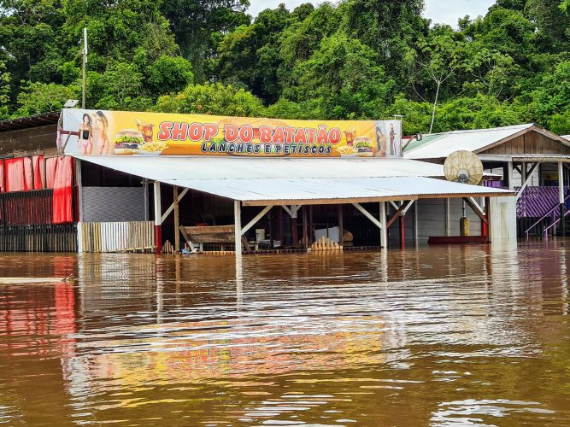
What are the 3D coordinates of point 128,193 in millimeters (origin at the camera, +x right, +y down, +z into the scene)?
(-5081, -652, 32469)

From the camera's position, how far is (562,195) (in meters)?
37.2

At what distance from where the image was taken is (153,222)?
29.9 meters

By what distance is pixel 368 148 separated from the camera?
36938 mm

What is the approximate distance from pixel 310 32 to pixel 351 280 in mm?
44940

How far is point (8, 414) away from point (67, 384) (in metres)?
0.95

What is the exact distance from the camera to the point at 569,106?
157ft

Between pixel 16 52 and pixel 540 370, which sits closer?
pixel 540 370

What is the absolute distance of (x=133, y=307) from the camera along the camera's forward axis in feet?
41.7

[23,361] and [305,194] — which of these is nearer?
[23,361]

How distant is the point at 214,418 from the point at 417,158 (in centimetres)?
3197

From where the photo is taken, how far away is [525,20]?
5578cm

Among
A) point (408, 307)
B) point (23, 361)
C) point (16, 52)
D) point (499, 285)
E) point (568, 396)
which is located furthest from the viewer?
point (16, 52)

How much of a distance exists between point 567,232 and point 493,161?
181 inches

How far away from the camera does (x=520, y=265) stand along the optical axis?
64.6ft

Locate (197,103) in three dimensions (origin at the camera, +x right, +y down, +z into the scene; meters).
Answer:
(-3.88, -4.88, 44.44)

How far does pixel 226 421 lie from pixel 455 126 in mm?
44596

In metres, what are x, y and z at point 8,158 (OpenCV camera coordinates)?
(-9.42, -1.88, 34.00)

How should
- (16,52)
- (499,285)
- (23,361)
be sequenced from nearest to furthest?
(23,361), (499,285), (16,52)

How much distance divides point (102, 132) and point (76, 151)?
989 mm

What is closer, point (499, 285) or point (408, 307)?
point (408, 307)

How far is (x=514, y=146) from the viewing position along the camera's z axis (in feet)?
119

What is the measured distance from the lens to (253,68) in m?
64.4
